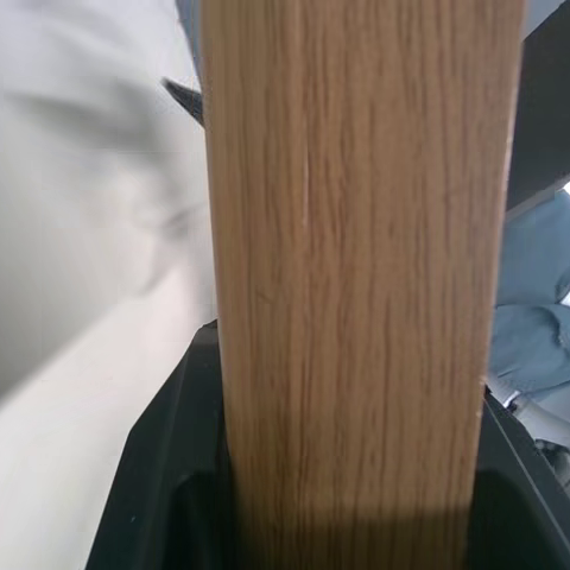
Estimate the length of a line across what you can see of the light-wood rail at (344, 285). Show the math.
Real span ≈ 3.1 cm
Endpoints: (219, 285), (495, 285)
Span in pixels = 495 - 219 = 276 px
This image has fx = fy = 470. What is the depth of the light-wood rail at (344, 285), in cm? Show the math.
Distance = focal length * real span / span in pixels = 470 * 3.1 / 276 = 5.3 cm
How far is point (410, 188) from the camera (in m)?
0.049
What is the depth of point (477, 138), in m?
0.050
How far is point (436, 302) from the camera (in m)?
0.051
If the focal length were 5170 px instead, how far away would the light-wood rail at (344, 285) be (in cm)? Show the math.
Distance = focal length * real span / span in pixels = 5170 * 3.1 / 276 = 58.1 cm
